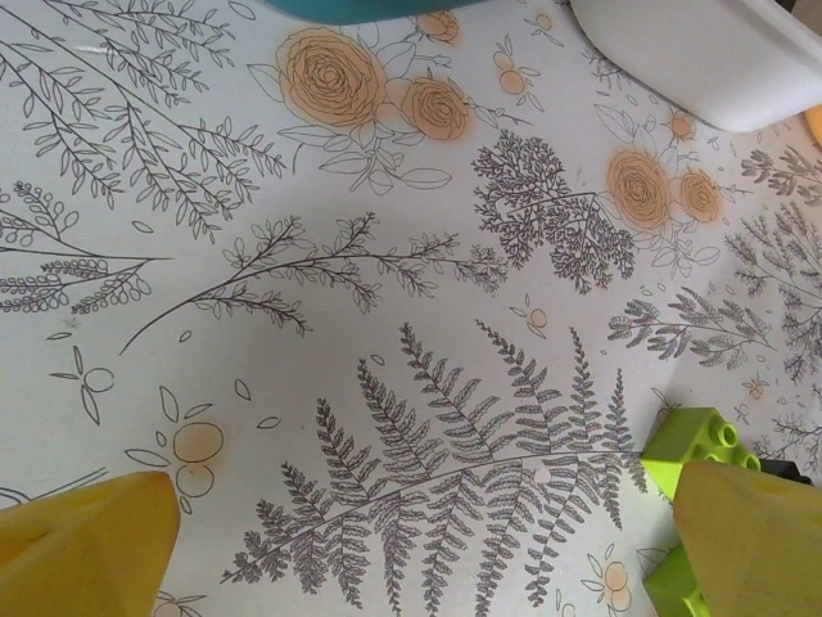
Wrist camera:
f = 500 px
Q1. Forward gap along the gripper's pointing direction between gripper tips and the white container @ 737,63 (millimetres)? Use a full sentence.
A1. Counting only the direction the gripper points, the white container @ 737,63 is ahead of the jaw tips by 176 millimetres.

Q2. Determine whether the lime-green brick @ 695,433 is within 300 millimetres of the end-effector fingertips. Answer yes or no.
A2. yes

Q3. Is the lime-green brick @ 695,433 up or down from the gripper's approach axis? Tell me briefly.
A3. Shift down.

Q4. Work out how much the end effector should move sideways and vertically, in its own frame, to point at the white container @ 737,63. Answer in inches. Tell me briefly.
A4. It's 5.5 inches right and 2.9 inches up.

